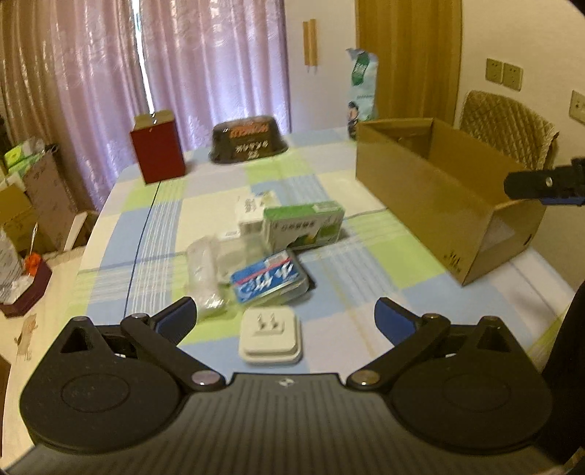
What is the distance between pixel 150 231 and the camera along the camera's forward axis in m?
0.462

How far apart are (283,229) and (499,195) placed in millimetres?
420

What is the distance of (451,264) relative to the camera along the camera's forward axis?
33.3cm

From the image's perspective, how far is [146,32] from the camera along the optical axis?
1035 mm

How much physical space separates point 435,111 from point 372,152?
709 millimetres

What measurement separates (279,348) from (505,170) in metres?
0.483

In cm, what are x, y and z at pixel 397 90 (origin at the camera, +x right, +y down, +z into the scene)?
(39.2, -50.3, 81.1)

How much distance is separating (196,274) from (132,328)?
0.276m

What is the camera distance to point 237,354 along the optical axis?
0.899ft

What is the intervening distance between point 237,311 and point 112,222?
371 mm

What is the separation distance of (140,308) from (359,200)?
416 millimetres

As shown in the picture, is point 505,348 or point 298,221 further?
point 298,221

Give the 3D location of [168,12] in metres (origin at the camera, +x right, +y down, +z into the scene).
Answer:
(-0.643, -1.199, 1.011)

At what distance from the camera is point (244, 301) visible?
0.296 m

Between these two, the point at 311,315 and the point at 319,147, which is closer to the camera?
the point at 311,315

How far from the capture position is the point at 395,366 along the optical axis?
2.51 inches

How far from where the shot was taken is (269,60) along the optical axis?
132.6 cm

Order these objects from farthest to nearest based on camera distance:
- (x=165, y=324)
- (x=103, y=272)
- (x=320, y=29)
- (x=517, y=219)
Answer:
(x=320, y=29)
(x=103, y=272)
(x=517, y=219)
(x=165, y=324)

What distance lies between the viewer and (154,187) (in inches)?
23.31

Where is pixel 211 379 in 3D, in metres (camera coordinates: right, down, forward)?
(-0.018, 0.036, 0.059)

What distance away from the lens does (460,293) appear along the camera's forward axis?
12.21 inches

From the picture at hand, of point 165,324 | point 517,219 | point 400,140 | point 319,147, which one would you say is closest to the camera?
point 165,324

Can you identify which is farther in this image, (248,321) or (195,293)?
(195,293)
